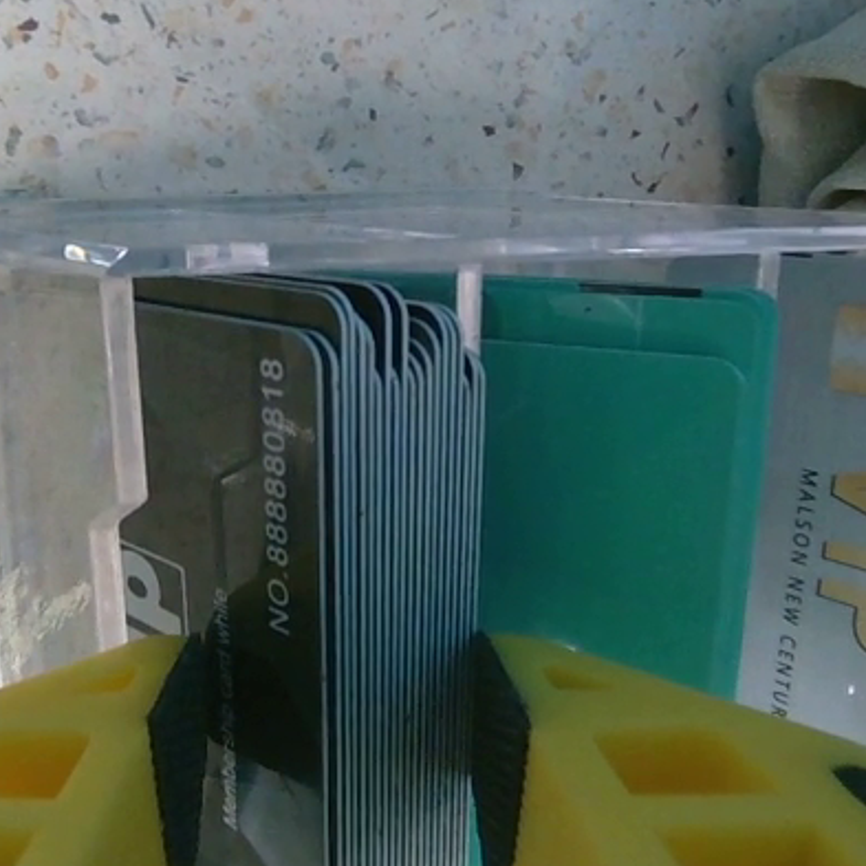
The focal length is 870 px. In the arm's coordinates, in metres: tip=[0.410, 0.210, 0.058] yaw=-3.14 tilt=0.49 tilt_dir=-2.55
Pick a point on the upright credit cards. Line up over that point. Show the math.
Upright credit cards: pixel (364, 525)
Spot straight below the gripper: (335, 677)
Error right in the image ≈ 0.000 m
Error up in the image ≈ 0.021 m
Image right, in the arm's axes = (cos(yaw), sin(yaw)) = (cos(-3.14), sin(-3.14)) = (-1.000, -0.002)
Image up, in the arm's axes = (-sin(yaw), cos(yaw)) = (0.002, -1.000)
Move = error right · image right + error up · image up = 0.000 · (-1.000, -0.002) + 0.021 · (0.002, -1.000) = (0.000, -0.021) m
Target = tip + move = (0.410, 0.210) + (0.000, -0.021) = (0.410, 0.189) m
Distance to move = √(0.000² + (-0.021)²) = 0.021 m
Lined up before the move (within 0.02 m)? 0.021 ≥ 0.02, so no
